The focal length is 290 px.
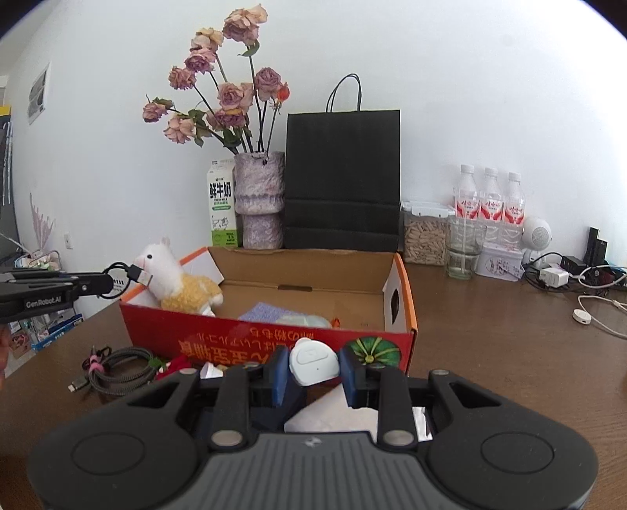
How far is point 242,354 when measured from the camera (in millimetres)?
277

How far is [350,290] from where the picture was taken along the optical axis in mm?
477

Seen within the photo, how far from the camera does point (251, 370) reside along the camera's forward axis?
0.309 feet

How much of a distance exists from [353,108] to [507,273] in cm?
51.2

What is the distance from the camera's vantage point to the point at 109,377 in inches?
9.59

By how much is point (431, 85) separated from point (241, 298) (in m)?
0.635

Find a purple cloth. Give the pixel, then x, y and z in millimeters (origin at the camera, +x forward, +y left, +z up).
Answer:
[267,312], at (410, 67, -41)

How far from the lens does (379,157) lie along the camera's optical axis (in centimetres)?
54.2

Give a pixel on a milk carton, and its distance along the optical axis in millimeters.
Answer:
(222, 204), 706 millimeters

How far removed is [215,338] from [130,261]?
3.363ft

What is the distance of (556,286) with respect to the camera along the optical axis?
18.43 inches

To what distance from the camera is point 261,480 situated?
4.3 cm

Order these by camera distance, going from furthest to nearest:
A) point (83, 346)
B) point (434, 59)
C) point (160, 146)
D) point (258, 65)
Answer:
point (160, 146), point (258, 65), point (434, 59), point (83, 346)

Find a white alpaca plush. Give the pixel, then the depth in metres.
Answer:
(173,275), 0.330 metres

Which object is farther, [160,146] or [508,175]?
[160,146]

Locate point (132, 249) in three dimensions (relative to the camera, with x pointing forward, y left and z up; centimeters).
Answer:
(100.9, 73.3, 13.7)

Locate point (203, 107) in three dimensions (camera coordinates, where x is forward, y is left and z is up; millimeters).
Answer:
(707, 327, 520)

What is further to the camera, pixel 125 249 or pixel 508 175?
pixel 125 249

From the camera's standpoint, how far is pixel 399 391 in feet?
0.251

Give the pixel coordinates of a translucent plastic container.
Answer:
(305, 321)

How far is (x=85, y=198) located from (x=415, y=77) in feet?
4.587

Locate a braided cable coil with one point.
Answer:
[118, 371]
